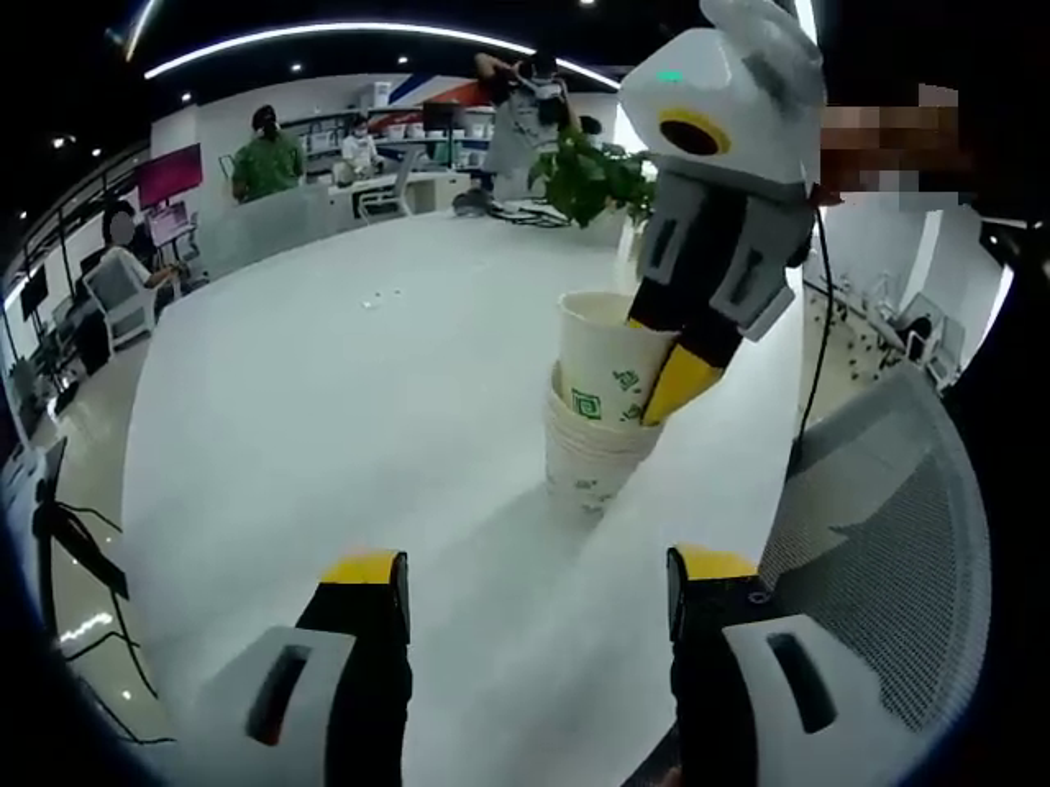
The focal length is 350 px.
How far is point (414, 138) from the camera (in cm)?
306.5
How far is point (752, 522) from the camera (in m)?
0.245
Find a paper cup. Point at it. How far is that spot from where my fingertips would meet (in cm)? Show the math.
Where the fingertips would meet: at (528, 530), depth ≈ 12.4 cm
Paper cup: at (611, 359), depth ≈ 17.5 cm
Ahead = object depth - fingertip depth = 17.5 - 12.4 = 5.1 cm
Right of the fingertips ≈ 4.1 cm
Down from the fingertips ≈ -6.9 cm
Distance = sqrt(ahead^2 + right^2 + down^2) = sqrt(5.1^2 + 4.1^2 + (-6.9)^2) = 9.5 cm
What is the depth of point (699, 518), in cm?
24.9
